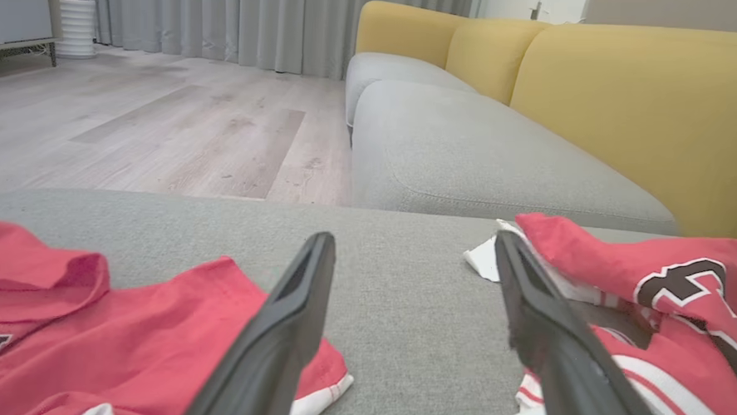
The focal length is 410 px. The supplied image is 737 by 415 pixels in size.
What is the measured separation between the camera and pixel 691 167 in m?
0.701

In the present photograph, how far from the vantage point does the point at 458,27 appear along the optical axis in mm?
2552

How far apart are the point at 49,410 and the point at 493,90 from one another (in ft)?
5.897

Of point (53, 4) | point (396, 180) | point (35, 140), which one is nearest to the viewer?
point (396, 180)

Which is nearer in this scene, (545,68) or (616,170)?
(616,170)

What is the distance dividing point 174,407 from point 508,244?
0.556 ft

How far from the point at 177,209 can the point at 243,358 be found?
0.356 metres

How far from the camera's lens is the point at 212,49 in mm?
3453

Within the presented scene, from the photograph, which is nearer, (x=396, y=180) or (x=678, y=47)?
(x=396, y=180)

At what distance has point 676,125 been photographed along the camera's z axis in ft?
2.460

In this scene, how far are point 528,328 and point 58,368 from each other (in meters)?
0.207

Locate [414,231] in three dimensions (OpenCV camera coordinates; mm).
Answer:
(45, 23, 392)

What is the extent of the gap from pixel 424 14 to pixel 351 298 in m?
2.690

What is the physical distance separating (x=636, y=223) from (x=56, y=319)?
739 millimetres

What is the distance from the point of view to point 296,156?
163.1 centimetres

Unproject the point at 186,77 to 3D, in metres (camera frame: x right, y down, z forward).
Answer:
(-1.143, -0.821, 2.687)

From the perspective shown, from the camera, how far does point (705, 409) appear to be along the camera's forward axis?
0.497 feet

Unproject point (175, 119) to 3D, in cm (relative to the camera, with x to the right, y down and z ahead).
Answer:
(-84.2, -38.8, 187.2)

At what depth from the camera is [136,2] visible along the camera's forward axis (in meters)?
3.277

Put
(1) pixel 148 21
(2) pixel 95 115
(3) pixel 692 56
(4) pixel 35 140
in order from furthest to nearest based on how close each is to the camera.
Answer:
(1) pixel 148 21, (2) pixel 95 115, (4) pixel 35 140, (3) pixel 692 56

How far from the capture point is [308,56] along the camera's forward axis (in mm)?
3496

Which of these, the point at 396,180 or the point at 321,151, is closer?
the point at 396,180

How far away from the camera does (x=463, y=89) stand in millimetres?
1695
